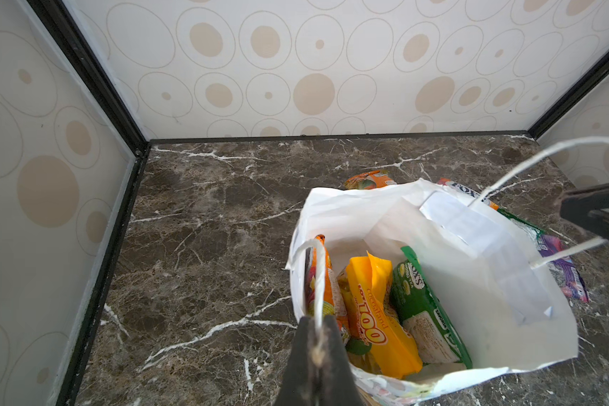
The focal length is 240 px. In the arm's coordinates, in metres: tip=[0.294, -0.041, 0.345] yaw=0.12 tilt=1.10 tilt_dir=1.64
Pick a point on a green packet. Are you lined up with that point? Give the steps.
Green packet: at (422, 316)
Spot straight below the gripper: (293, 368)
Offset right in the picture ≈ 0.146 m
Offset up in the picture ≈ 0.042 m
Picture right, in the arm's axes = (cos(yaw), sin(yaw)) = (cos(0.12), sin(0.12)) = (0.993, 0.120)
Picture up, in the arm's axes = (-sin(yaw), cos(yaw)) = (-0.120, 0.993)
Move = offset right · picture right + offset up · picture up = 0.146 · (0.993, 0.120) + 0.042 · (-0.120, 0.993) = (0.140, 0.059) m
Goal = tip + move = (0.294, -0.041) + (0.140, 0.059) = (0.434, 0.018) m
Distance to move = √(0.140² + 0.059²) = 0.152 m
Lined up (within 0.02 m)? 0.152 ≥ 0.02, so no
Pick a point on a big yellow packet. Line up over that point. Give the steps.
Big yellow packet: at (379, 330)
Spot straight below the gripper: (293, 368)
Offset right in the picture ≈ 0.093 m
Offset up in the picture ≈ 0.029 m
Picture right, in the arm's axes = (cos(yaw), sin(yaw)) = (cos(0.12), sin(0.12)) = (0.993, 0.120)
Picture up, in the arm's axes = (-sin(yaw), cos(yaw)) = (-0.120, 0.993)
Move = offset right · picture right + offset up · picture up = 0.093 · (0.993, 0.120) + 0.029 · (-0.120, 0.993) = (0.089, 0.040) m
Goal = tip + move = (0.294, -0.041) + (0.089, 0.040) = (0.383, -0.001) m
Distance to move = √(0.089² + 0.040²) = 0.098 m
Lined up to begin with (within 0.02 m)? 0.098 ≥ 0.02, so no
